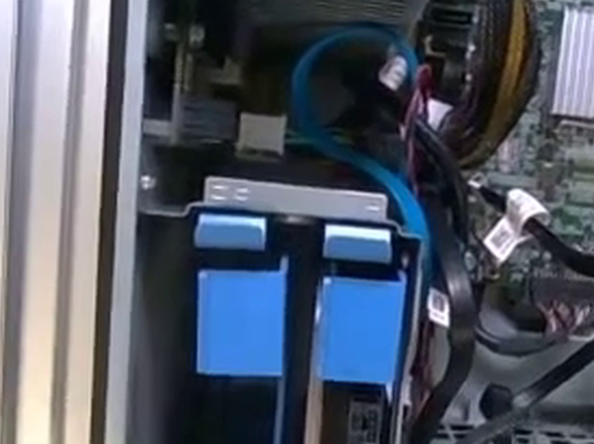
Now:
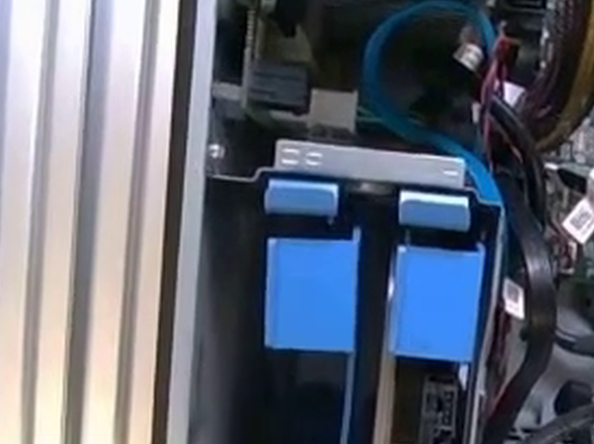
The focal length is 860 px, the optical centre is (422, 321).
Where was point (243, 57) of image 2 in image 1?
[173, 92]
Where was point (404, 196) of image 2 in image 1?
[329, 230]
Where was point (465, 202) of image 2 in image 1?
[386, 236]
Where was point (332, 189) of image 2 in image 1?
[260, 223]
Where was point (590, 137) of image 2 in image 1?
[515, 147]
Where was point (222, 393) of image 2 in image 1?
[157, 407]
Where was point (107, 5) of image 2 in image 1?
[34, 10]
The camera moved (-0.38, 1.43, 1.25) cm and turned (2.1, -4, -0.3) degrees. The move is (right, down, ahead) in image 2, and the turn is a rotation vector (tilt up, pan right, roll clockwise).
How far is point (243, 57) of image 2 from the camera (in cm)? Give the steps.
Match in image 1: (173, 92)
Lens distortion: small
With the camera's turn undone = (173, 92) rotated by (-2.1, 4, 0.3) degrees = (240, 128)
Shift in y = 128 − 57 = 71 px
Pixels from centre = 128 − 321 = -193 px
Depth = (focal length × move down − pixels from centre × move ahead) ÷ shift = (860 × 1.43 − (-193) × 1.25) ÷ 71 = (1229.8 − (-241.25)) ÷ 71 = 1471.05 ÷ 71 = 20.7 cm
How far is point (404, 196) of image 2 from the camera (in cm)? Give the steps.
Match in image 1: (329, 230)
Lens distortion: small
With the camera's turn undone = (329, 230) rotated by (-2.1, 4, 0.3) degrees = (390, 262)
Shift in y = 262 − 196 = 66 px
Pixels from centre = 262 − 321 = -59 px
Depth = (focal length × move down − pixels from centre × move ahead) ÷ shift = (860 × 1.43 − (-59) × 1.25) ÷ 66 = (1229.8 − (-73.75)) ÷ 66 = 1303.55 ÷ 66 = 19.8 cm
